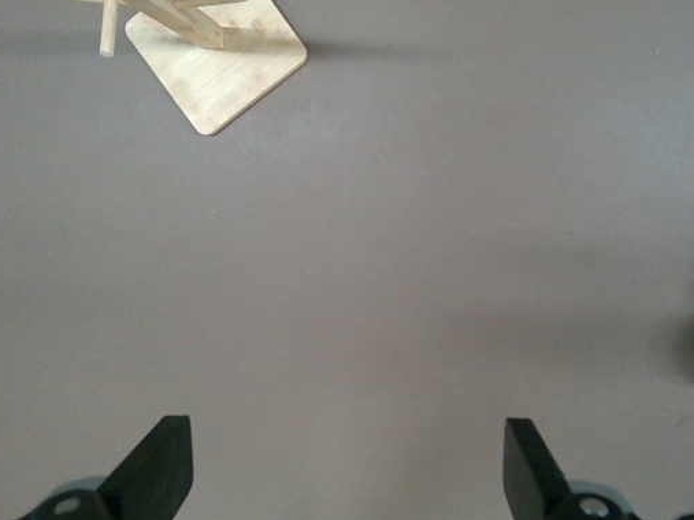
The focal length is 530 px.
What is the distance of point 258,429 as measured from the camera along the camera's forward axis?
27.17 inches

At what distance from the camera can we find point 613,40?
56.7 cm

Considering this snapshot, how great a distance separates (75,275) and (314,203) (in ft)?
1.041

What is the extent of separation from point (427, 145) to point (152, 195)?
1.107ft

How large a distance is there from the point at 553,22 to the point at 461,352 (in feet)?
1.301

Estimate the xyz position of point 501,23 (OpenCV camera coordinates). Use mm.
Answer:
(174, -266, 579)

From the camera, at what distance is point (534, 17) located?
0.573 metres

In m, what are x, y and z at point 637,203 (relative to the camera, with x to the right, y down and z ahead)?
(0.337, -0.066, 0.592)

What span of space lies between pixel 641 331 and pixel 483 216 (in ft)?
0.772

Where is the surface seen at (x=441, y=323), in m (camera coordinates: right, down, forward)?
(0.115, 0.077, 0.641)

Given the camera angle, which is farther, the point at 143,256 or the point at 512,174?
the point at 143,256

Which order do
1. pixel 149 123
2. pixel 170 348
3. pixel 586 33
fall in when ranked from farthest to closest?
pixel 170 348 → pixel 149 123 → pixel 586 33

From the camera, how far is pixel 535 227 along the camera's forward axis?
610mm

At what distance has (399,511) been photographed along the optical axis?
686 mm

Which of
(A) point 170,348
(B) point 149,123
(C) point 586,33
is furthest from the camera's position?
(A) point 170,348

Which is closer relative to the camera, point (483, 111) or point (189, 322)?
point (483, 111)

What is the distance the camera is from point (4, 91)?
65.9 centimetres

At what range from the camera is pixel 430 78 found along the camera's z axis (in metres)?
0.597

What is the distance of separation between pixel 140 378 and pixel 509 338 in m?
0.469

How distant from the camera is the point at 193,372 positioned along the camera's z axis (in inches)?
27.09

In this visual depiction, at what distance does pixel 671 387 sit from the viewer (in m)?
0.620

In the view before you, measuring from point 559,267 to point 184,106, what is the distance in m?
0.480

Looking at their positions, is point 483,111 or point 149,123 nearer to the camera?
point 483,111
